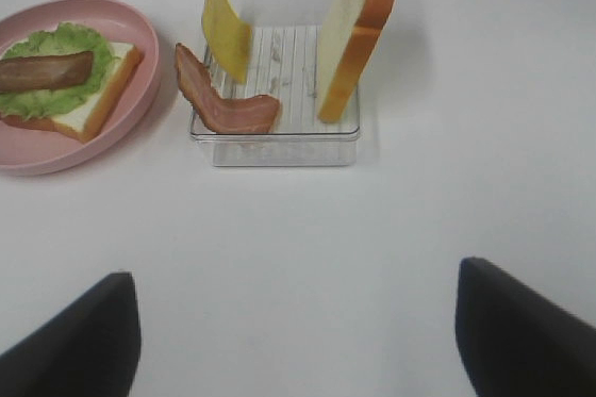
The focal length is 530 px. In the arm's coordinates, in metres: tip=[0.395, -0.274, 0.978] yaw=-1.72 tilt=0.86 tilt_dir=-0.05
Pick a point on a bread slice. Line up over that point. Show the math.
Bread slice: at (360, 7)
Spot straight below the gripper: (323, 395)
Offset right in the picture ≈ 0.036 m
Offset up in the picture ≈ 0.243 m
Picture right, in the arm's axes = (cos(yaw), sin(yaw)) = (cos(-1.72), sin(-1.72)) = (-0.149, -0.989)
Picture up, in the arm's axes = (-sin(yaw), cos(yaw)) = (0.989, -0.149)
Move = offset right · picture right + offset up · picture up = 0.036 · (-0.149, -0.989) + 0.243 · (0.989, -0.149) = (0.235, -0.072) m
Target = tip + move = (0.395, -0.274) + (0.235, -0.072) = (0.630, -0.346) m
Length of the move = √(0.235² + (-0.072)²) = 0.246 m
Lined up already (within 0.02 m)? 0.246 ≥ 0.02, so no
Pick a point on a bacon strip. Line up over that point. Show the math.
Bacon strip: at (46, 71)
Spot straight below the gripper: (323, 395)
Offset right in the picture ≈ -0.242 m
Offset up in the picture ≈ 0.274 m
Picture right, in the arm's axes = (cos(yaw), sin(yaw)) = (cos(-1.72), sin(-1.72)) = (-0.149, -0.989)
Picture up, in the arm's axes = (-sin(yaw), cos(yaw)) = (0.989, -0.149)
Move = offset right · picture right + offset up · picture up = -0.242 · (-0.149, -0.989) + 0.274 · (0.989, -0.149) = (0.307, 0.199) m
Target = tip + move = (0.395, -0.274) + (0.307, 0.199) = (0.702, -0.075) m
Length of the move = √(0.307² + 0.199²) = 0.366 m
Lined up already (within 0.02 m)? 0.366 ≥ 0.02, so no
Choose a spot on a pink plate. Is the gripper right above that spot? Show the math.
Pink plate: at (3, 148)
Spot straight below the gripper: (323, 395)
Offset right in the picture ≈ -0.274 m
Offset up in the picture ≈ 0.204 m
Picture right, in the arm's axes = (cos(yaw), sin(yaw)) = (cos(-1.72), sin(-1.72)) = (-0.149, -0.989)
Picture up, in the arm's axes = (-sin(yaw), cos(yaw)) = (0.989, -0.149)
Move = offset right · picture right + offset up · picture up = -0.274 · (-0.149, -0.989) + 0.204 · (0.989, -0.149) = (0.243, 0.241) m
Target = tip + move = (0.395, -0.274) + (0.243, 0.241) = (0.638, -0.033) m
Length of the move = √(0.243² + 0.241²) = 0.342 m
Lined up (within 0.02 m)? 0.342 ≥ 0.02, so no
